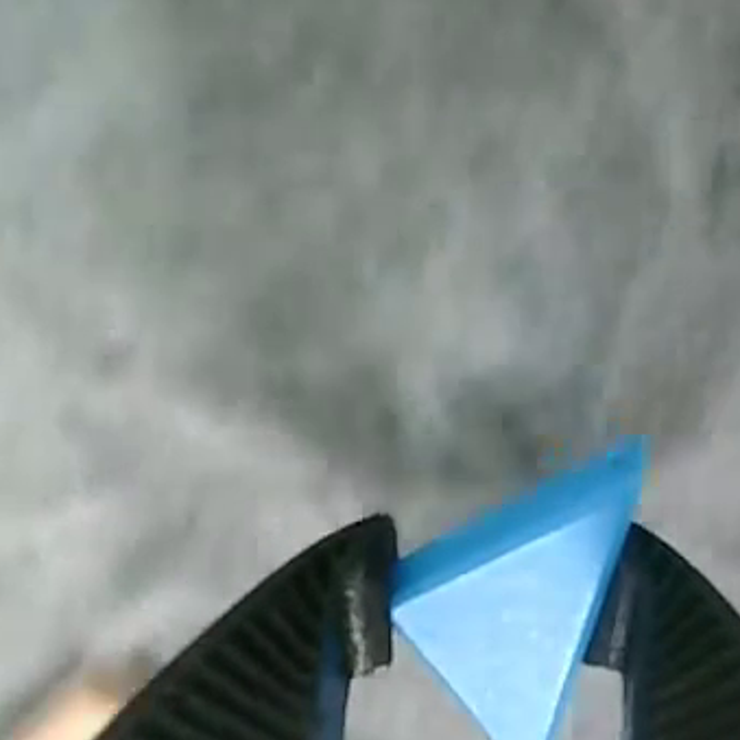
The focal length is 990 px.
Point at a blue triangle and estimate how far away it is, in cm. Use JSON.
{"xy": [516, 618], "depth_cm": 11.3}
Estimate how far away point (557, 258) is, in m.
0.116
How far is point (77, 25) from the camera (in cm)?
10.0
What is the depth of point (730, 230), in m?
0.115
